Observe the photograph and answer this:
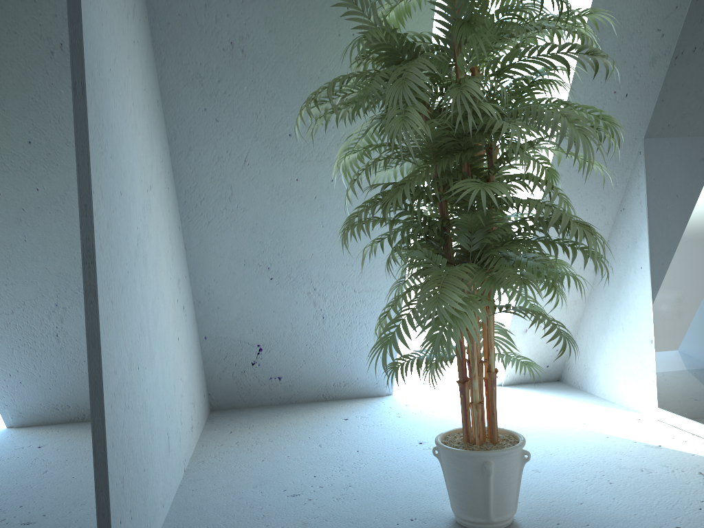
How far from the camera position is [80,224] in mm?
1396

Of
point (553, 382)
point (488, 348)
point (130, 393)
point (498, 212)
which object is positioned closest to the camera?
point (130, 393)

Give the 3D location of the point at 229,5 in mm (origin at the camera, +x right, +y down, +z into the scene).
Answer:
(-469, -990, 2331)

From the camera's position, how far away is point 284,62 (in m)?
2.49

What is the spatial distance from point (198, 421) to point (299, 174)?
1.36 m

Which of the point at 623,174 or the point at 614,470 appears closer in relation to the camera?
the point at 614,470

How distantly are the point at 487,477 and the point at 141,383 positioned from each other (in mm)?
1079

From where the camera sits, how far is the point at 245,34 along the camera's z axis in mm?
2403

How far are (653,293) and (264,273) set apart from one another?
6.26 ft

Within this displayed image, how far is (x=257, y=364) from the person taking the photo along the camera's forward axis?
3.49m

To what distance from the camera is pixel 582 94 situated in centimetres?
276

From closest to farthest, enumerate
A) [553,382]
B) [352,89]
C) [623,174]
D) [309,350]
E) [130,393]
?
[130,393] < [352,89] < [623,174] < [309,350] < [553,382]

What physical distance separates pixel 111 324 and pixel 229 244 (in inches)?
57.3

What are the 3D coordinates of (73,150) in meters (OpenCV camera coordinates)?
(-0.63, -0.26, 1.37)

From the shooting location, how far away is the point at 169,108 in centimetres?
254

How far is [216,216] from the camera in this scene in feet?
9.44

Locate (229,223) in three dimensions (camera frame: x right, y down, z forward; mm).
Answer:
(-583, -192, 2911)

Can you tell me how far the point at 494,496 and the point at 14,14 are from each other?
5.64 ft

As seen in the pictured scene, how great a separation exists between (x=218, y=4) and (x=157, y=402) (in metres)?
1.49

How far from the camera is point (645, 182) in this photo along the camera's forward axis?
116 inches

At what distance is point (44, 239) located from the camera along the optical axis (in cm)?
117

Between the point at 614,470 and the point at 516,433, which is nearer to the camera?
the point at 516,433

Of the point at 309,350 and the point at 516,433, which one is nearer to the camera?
the point at 516,433
